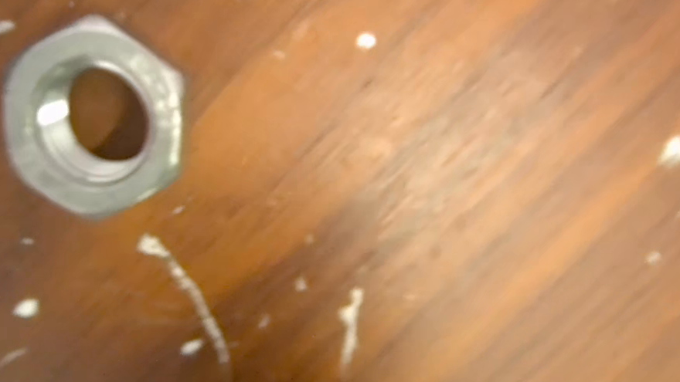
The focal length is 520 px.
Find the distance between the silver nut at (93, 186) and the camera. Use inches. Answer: 3
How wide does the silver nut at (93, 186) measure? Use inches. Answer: 1
